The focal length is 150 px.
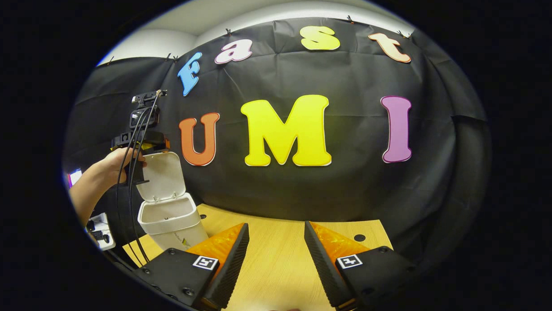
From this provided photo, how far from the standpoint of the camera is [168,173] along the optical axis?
39.2 centimetres

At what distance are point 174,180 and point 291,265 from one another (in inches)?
21.05

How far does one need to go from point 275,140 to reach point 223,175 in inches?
12.69

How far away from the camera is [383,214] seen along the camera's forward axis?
500 mm

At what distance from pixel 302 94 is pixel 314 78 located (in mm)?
95

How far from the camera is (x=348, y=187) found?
1.690 ft

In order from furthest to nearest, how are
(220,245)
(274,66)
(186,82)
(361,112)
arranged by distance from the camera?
(186,82), (274,66), (361,112), (220,245)

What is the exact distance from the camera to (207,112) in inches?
24.84

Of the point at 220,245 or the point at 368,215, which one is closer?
the point at 220,245

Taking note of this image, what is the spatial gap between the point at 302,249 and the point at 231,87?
0.84 m

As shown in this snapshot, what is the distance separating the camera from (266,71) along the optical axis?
533mm

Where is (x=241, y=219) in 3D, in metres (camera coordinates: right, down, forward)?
(-0.181, 0.380, 0.674)

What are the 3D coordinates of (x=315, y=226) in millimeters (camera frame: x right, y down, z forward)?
(40, 80, 126)

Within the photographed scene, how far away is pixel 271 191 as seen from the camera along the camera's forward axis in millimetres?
616

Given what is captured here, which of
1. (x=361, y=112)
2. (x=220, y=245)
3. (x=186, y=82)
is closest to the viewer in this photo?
(x=220, y=245)

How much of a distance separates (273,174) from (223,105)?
1.408ft

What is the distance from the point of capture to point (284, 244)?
0.49 meters

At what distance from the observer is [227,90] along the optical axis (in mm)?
592

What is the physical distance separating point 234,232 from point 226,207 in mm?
712

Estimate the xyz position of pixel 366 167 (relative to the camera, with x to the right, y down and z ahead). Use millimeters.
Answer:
(349, 49, 475)

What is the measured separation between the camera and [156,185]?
0.36m

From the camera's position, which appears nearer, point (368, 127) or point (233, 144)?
point (368, 127)

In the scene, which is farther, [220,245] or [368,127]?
[368,127]
